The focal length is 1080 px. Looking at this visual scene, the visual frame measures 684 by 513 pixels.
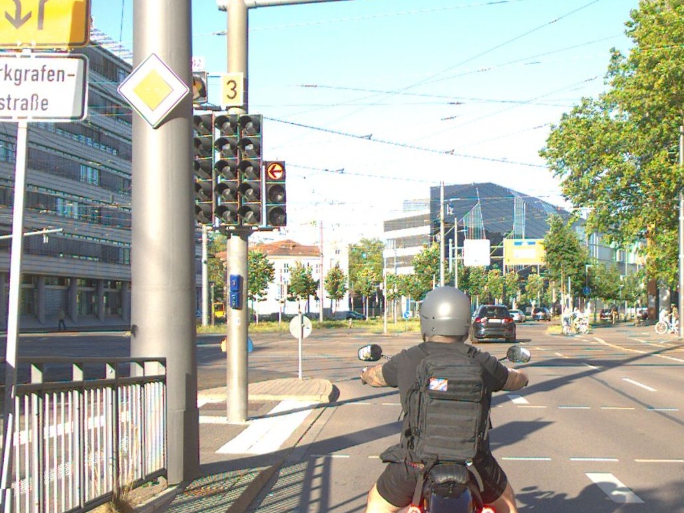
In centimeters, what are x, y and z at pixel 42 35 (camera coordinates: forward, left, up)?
(537, 143, 101)

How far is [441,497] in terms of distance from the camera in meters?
4.86

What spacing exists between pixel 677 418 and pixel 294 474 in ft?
24.4

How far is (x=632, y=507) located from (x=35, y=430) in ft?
24.1

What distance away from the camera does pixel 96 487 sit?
6.48 metres

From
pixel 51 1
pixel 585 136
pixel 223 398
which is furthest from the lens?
pixel 585 136

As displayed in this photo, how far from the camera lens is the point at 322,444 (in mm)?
11945

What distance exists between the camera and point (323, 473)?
9.89 metres

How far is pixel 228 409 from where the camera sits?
15708 mm

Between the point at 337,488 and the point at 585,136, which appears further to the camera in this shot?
the point at 585,136

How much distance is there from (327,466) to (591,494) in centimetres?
277

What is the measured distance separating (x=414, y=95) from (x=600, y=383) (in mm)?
6815

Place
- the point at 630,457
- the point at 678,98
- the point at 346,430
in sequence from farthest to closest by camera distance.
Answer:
the point at 678,98 → the point at 346,430 → the point at 630,457

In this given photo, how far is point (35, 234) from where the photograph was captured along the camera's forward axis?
71181 millimetres

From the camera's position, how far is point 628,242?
210 ft

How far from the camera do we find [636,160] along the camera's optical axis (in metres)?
61.1

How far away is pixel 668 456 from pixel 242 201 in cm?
614

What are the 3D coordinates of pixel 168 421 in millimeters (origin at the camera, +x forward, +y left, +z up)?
(8460, 1333, -1216)

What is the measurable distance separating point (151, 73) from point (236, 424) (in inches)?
231

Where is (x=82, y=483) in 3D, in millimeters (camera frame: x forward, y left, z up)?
(6079, 1430, -1197)

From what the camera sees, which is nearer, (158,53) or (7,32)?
(7,32)

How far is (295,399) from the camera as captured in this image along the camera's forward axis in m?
17.1
